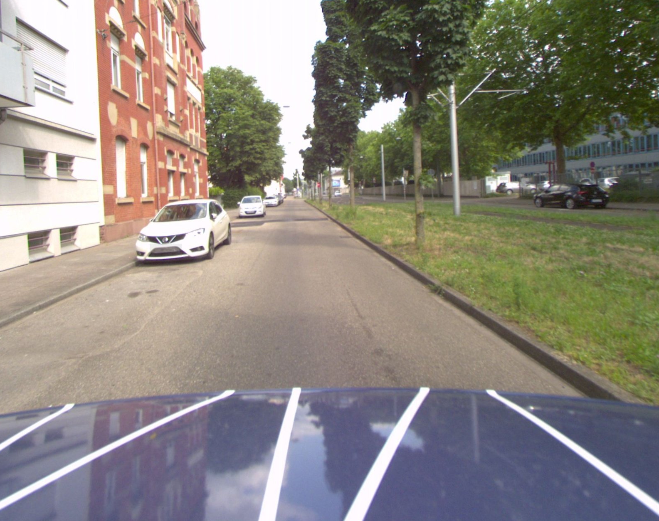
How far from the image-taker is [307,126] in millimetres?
37110

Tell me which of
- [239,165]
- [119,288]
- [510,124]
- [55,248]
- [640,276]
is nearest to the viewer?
[640,276]

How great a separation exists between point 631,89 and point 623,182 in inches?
226

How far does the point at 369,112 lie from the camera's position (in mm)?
18611

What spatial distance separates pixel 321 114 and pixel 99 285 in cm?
1295

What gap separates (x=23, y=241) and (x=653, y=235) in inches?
614

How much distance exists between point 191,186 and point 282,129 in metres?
26.4

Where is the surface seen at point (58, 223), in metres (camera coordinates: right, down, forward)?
(-7.43, -0.97, 9.74)

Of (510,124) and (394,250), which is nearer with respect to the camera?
(394,250)

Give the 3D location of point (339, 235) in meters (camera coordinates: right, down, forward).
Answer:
(0.33, -0.95, 14.26)

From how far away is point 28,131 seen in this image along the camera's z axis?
832 cm

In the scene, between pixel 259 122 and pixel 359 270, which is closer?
pixel 359 270

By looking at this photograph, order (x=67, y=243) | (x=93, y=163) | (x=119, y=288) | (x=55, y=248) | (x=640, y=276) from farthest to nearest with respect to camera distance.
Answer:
(x=93, y=163), (x=67, y=243), (x=55, y=248), (x=119, y=288), (x=640, y=276)

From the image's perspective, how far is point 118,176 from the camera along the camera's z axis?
44.0 feet

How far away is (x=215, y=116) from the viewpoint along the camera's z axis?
40.1 metres

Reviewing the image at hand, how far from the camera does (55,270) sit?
857cm

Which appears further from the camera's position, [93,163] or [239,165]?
[239,165]

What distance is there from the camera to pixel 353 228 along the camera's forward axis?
593 inches

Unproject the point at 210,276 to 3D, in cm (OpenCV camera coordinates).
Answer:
(-254, 32, 795)

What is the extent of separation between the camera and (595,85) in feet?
73.0

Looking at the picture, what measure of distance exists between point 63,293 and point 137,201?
916cm

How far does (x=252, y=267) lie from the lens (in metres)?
8.69

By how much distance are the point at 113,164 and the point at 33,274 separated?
19.0ft
